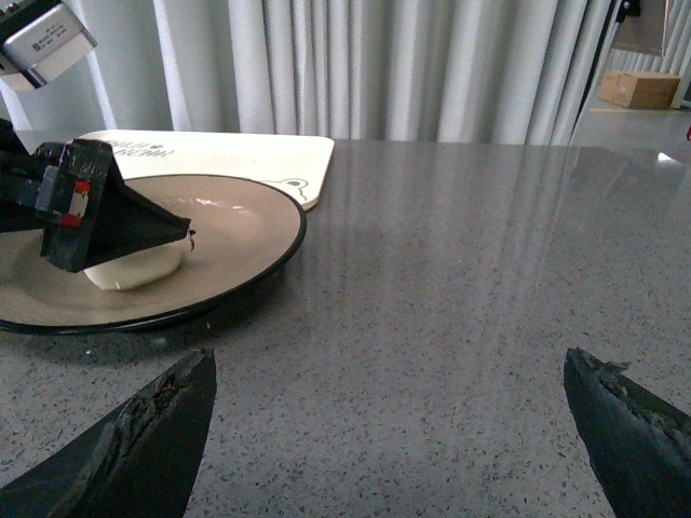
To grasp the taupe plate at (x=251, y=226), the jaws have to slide left.
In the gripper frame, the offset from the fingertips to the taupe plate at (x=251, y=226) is 8.6 cm left, 7.8 cm down and 24.1 cm forward.
